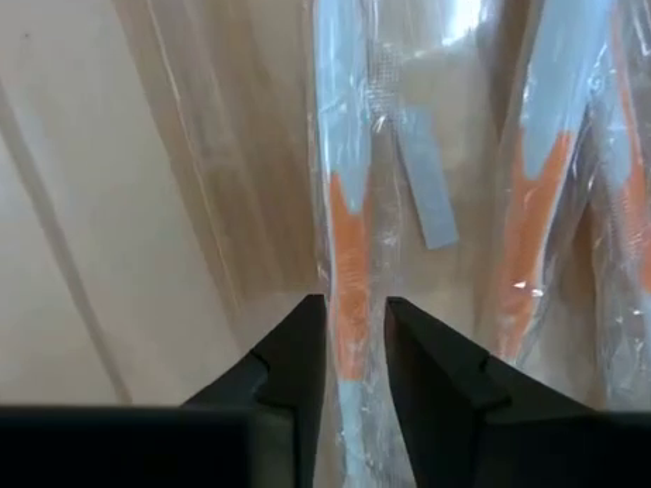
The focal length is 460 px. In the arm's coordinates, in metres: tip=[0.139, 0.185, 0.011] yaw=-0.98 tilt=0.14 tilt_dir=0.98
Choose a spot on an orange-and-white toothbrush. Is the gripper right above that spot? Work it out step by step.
Orange-and-white toothbrush: at (347, 222)
Where the gripper would land: (355, 292)
Gap right in the image ≈ -0.002 m
Gap up in the image ≈ 0.018 m
Image right, in the arm's axes = (cos(yaw), sin(yaw)) = (cos(-0.98), sin(-0.98)) = (0.557, -0.830)
Image up, in the arm's axes = (-sin(yaw), cos(yaw)) = (0.830, 0.557)
Move = gap right × image right + gap up × image up = -0.002 × (0.557, -0.830) + 0.018 × (0.830, 0.557) = (0.014, 0.012) m
Goal = tip + move = (0.139, 0.185) + (0.014, 0.012) = (0.153, 0.197) m
Length of the move = √(0.014² + 0.012²) = 0.018 m
Lined up (within 0.02 m)? 0.018 < 0.02, so yes
